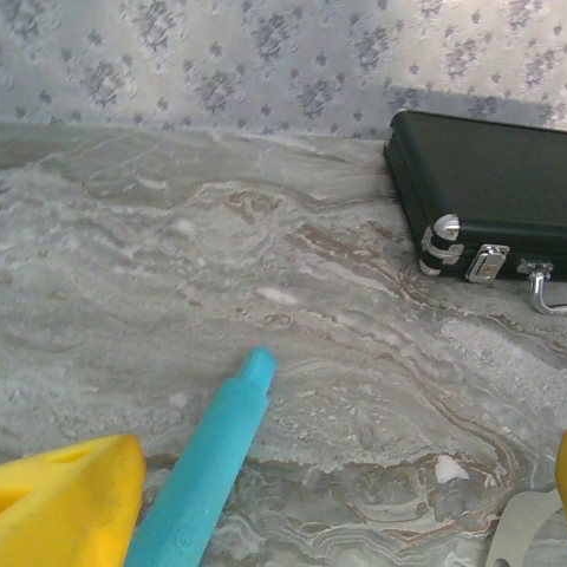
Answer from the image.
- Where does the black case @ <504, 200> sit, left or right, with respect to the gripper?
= right
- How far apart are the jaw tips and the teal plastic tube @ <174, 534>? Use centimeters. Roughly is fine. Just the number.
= 17
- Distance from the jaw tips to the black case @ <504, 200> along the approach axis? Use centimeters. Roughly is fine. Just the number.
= 34
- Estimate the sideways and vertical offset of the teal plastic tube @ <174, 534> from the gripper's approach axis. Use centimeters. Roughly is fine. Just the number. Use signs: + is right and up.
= (-8, -13)
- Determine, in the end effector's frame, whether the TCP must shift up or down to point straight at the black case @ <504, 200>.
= down
